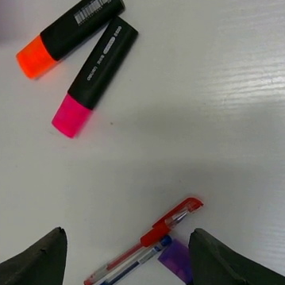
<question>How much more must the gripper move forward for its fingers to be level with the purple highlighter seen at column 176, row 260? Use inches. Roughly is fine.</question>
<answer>Roughly 2 in.</answer>
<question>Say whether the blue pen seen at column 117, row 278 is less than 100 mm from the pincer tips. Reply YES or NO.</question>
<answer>NO.</answer>
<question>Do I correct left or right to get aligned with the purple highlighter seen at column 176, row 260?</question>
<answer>Right.</answer>
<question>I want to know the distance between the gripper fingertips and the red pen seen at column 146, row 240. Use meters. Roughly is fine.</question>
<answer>Roughly 0.13 m.</answer>
